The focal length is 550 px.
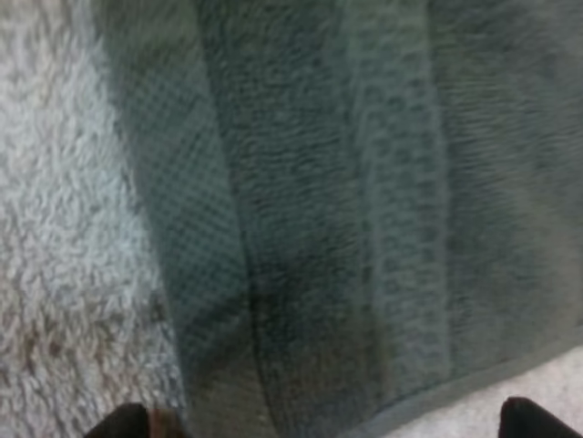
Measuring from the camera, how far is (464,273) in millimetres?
129

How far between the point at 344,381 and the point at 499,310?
0.043 meters

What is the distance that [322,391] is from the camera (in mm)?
116

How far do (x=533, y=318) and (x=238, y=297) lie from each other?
7.8 cm

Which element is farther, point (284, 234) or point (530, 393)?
point (530, 393)

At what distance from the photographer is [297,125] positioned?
10.8 centimetres

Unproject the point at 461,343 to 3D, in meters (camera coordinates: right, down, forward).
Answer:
(0.036, 0.026, 0.129)

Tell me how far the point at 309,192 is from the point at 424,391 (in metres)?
0.054

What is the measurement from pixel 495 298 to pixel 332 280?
0.146 ft

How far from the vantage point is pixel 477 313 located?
131mm

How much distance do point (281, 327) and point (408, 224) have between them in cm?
3.6

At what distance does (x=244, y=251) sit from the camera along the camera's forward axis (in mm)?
104

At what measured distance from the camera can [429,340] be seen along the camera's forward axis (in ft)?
0.413

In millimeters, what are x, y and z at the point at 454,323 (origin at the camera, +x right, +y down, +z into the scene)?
(35, 22, 128)

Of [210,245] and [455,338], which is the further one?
[455,338]

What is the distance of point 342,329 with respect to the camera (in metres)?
0.116

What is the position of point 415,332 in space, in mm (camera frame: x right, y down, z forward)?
(25, 23, 124)

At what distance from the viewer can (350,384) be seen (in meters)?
0.118

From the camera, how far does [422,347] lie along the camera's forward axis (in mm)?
125

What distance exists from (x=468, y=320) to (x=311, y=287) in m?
0.042

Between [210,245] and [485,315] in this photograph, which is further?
[485,315]
